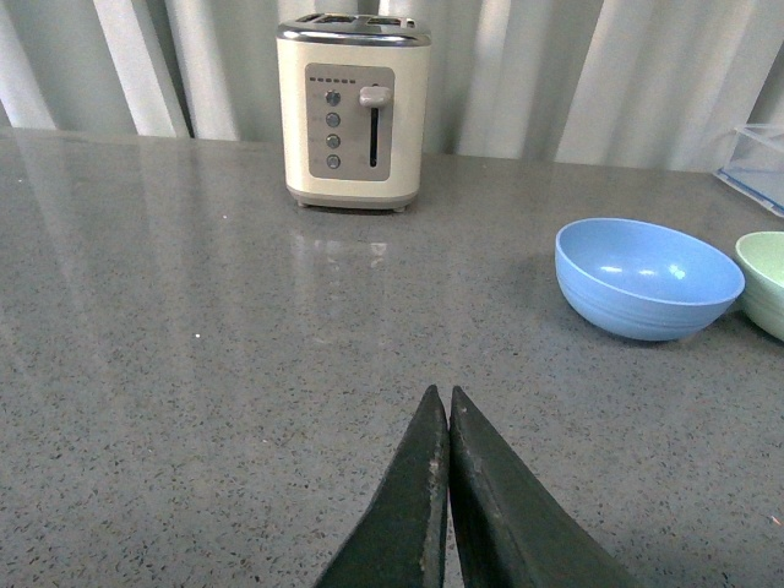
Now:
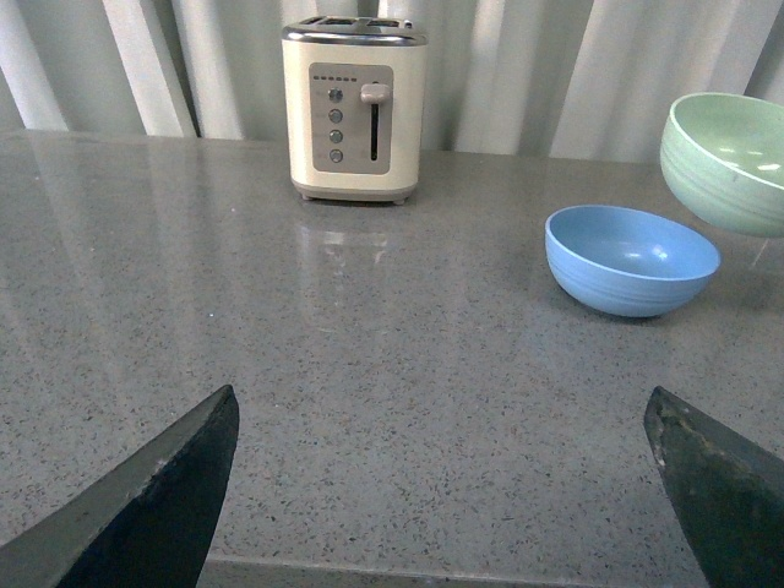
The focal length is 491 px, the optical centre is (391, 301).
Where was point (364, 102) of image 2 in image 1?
[363, 105]
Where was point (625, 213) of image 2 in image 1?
[638, 227]
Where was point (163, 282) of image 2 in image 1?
[147, 297]
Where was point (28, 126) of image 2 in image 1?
[14, 125]
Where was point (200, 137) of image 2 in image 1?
[193, 138]
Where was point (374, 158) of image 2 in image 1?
[373, 164]
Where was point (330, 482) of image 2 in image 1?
[321, 533]
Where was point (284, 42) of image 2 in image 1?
[279, 41]
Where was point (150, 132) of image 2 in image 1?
[141, 132]
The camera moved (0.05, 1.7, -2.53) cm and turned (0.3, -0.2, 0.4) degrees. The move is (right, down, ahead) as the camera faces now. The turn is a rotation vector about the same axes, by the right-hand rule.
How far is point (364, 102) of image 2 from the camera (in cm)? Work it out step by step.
Same point in image 1: (363, 105)
Lens distortion: small
With the camera's turn undone = (363, 105) rotated by (-0.3, 0.2, -0.4) degrees = (363, 108)
Parallax in y = 108 − 102 = 6 px, too small to triangulate
Depth ≈ 48.7 cm
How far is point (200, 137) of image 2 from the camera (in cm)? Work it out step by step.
Same point in image 1: (193, 138)
Lens distortion: small
With the camera's turn undone = (193, 138) rotated by (-0.3, 0.2, -0.4) degrees = (194, 142)
Parallax in x = 194 − 200 = -6 px, too small to triangulate
Depth ≈ 81.9 cm
